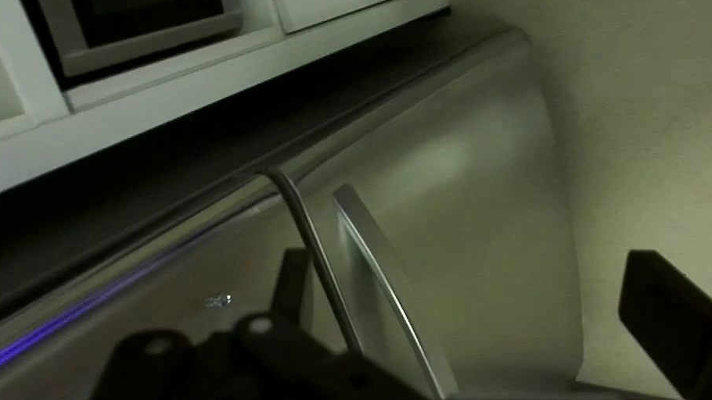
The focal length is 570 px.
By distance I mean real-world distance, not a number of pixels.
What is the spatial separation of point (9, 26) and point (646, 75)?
0.836m

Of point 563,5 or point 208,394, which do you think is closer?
point 208,394

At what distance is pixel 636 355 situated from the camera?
3.599 feet

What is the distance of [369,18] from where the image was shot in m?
0.830

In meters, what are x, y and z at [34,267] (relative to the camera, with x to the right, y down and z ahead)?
(-0.224, 0.047, 0.399)

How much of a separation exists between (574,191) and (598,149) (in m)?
0.092

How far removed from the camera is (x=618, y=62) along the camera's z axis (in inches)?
35.26

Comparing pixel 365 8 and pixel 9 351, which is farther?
pixel 365 8

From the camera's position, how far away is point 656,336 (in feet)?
0.461

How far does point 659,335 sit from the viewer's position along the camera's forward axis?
5.46 inches

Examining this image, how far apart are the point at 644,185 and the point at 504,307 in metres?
0.345

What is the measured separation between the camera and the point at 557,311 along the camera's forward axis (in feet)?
3.270

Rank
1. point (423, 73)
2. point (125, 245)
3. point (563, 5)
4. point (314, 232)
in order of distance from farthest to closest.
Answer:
point (563, 5) → point (423, 73) → point (314, 232) → point (125, 245)

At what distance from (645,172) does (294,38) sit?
617 mm

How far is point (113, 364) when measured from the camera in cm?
10.2

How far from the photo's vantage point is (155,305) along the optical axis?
39.1 cm

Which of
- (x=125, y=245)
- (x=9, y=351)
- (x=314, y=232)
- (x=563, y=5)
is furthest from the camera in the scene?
(x=563, y=5)

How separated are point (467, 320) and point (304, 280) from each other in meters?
0.628

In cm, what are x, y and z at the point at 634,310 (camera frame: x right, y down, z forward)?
(7.4, 2.9, 15.2)

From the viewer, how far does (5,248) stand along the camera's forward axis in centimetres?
42.8

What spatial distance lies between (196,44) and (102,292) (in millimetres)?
394

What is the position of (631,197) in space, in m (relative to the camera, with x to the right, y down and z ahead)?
(0.467, -0.005, 0.973)

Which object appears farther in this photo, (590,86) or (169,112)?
(590,86)
